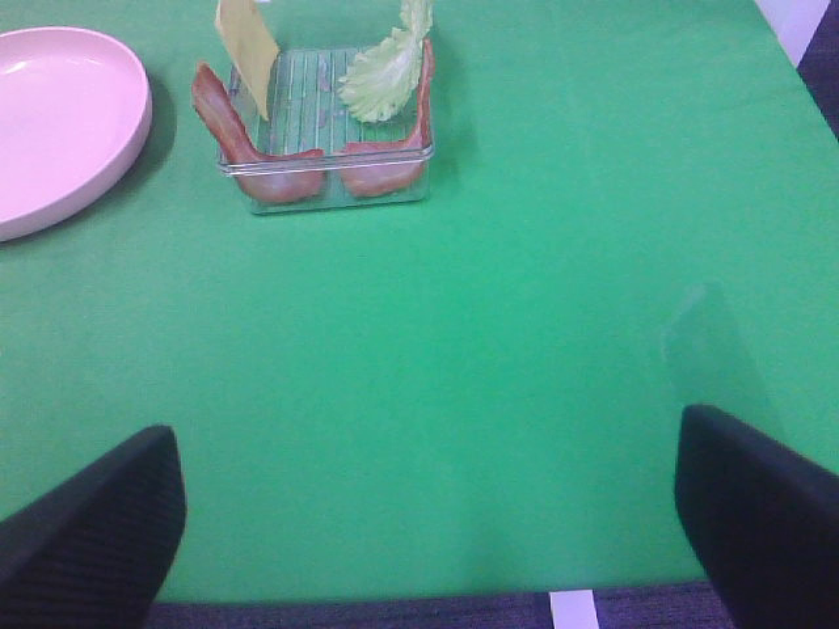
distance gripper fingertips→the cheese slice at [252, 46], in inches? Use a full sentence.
Distance from the claw tips to the cheese slice at [252, 46] is estimated at 17.2in.
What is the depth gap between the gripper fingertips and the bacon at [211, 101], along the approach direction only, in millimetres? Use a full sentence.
Measured along the approach axis, the fingertips are short of the bacon at [211, 101] by 309mm.
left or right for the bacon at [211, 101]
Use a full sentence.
The bacon at [211, 101] is positioned to the gripper's left.
